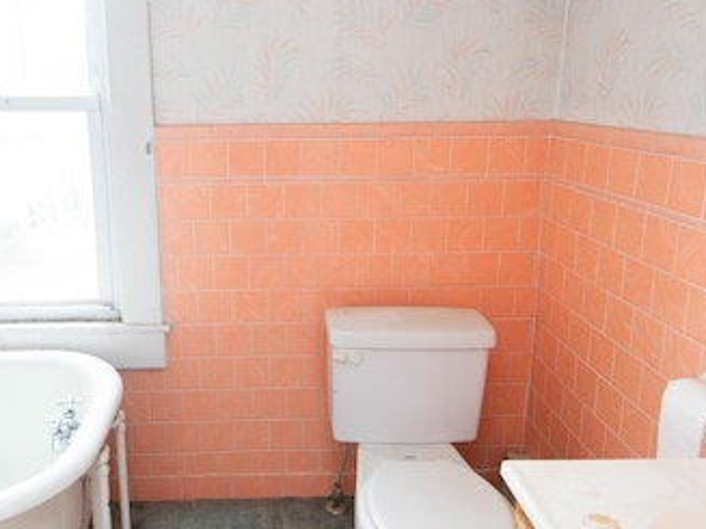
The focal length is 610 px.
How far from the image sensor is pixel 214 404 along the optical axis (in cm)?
204

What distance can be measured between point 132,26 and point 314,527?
1.67 m

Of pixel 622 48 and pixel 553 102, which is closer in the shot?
pixel 622 48

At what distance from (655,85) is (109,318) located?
168cm

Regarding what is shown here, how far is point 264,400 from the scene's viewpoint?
6.78 ft

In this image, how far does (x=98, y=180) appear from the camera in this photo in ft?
6.11

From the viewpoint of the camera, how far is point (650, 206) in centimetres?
156

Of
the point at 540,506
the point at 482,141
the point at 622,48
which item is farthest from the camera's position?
the point at 482,141

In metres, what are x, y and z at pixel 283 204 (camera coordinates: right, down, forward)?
(-0.22, -0.19, 1.90)

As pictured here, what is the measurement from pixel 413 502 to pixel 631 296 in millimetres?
742

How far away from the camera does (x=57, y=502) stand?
139 cm

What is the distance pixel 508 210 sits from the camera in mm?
2030

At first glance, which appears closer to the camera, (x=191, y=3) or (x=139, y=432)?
(x=191, y=3)

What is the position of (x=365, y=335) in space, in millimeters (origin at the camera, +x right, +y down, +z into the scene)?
(26, 200, 1801)

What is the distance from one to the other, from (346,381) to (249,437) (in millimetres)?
493

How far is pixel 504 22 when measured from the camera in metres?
1.86

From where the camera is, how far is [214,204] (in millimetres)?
1859

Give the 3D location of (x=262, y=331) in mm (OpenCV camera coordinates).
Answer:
(-305, 215, 1997)

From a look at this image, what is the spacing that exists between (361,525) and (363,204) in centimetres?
91

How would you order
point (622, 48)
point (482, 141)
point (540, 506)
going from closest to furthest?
point (540, 506) → point (622, 48) → point (482, 141)

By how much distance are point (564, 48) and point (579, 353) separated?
90cm

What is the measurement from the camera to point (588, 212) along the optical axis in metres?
1.81

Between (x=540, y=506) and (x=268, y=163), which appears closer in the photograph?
(x=540, y=506)
